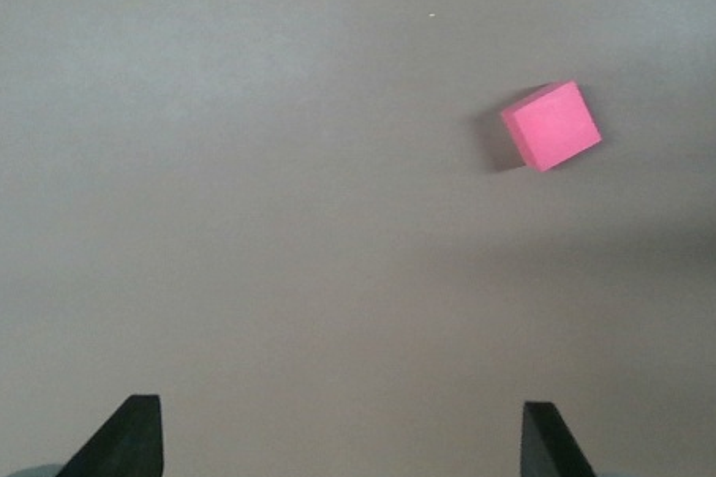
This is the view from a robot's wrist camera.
- Work out how the tool tip must move in its own frame to touch the pink cube at [550, 125].
[A] left 6.2 inches; down 3.9 inches; forward 14.9 inches
[B] left 6.2 inches; up 3.9 inches; forward 14.9 inches
[C] right 6.2 inches; down 3.9 inches; forward 14.9 inches
[D] right 6.2 inches; up 3.9 inches; forward 14.9 inches
- D
